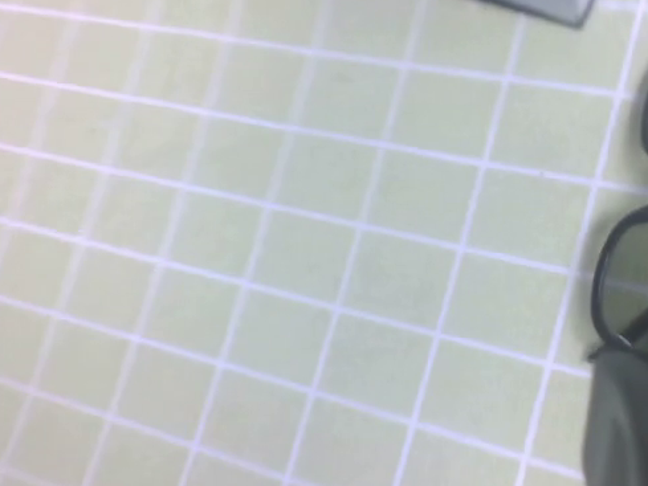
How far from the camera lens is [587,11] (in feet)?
1.14

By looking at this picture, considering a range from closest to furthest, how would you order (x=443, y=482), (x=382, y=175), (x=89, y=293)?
1. (x=443, y=482)
2. (x=382, y=175)
3. (x=89, y=293)

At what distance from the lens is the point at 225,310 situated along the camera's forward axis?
0.38m

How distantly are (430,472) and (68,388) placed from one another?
0.19 meters

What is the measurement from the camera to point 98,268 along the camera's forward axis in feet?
1.35

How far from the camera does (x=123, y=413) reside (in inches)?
15.30

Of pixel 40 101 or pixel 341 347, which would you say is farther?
pixel 40 101

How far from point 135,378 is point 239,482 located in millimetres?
74

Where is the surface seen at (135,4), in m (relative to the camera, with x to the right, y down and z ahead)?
(-0.101, -0.128, 0.443)

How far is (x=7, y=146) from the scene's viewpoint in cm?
45.2

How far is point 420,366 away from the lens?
34.4 cm

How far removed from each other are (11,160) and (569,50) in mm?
295

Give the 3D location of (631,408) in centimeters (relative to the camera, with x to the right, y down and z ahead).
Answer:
(3.7, 2.0, 9.6)

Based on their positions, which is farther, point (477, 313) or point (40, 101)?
point (40, 101)

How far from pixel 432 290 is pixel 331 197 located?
0.07 metres

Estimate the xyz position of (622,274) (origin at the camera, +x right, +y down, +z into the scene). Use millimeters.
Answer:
(121, 13, 323)

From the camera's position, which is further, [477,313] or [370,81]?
[370,81]

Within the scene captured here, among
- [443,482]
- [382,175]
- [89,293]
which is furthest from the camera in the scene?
[89,293]

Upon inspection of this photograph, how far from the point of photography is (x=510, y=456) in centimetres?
32.3

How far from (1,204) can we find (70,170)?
0.148ft

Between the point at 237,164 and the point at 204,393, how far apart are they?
11.2cm

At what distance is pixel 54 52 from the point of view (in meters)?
0.46

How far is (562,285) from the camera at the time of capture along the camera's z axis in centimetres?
33.0
